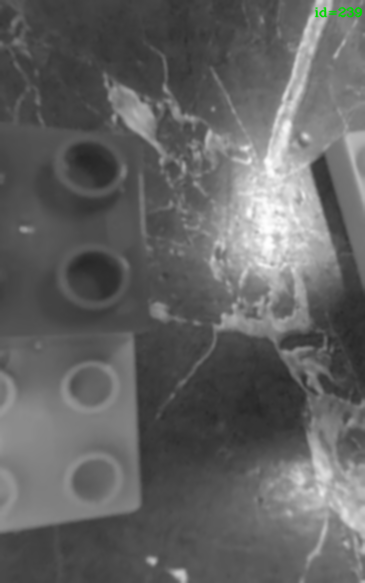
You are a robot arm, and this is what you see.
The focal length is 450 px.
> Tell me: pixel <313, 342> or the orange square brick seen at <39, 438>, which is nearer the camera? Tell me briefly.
The orange square brick seen at <39, 438>, I think.
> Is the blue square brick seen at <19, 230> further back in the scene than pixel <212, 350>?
No
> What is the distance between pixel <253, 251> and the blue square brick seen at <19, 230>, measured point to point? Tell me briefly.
approx 5.5 cm
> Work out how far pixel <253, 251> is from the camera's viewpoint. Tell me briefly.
Somewhere near 10.8 cm.
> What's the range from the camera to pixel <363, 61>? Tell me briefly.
12.5 cm, roughly.
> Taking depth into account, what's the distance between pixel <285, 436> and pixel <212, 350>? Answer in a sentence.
It comes to 2.6 cm.
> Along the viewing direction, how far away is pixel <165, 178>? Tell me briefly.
Around 10.7 cm.
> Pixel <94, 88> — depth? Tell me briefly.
Around 10.7 cm.
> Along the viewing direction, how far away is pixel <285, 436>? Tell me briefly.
Depth: 10.2 cm.
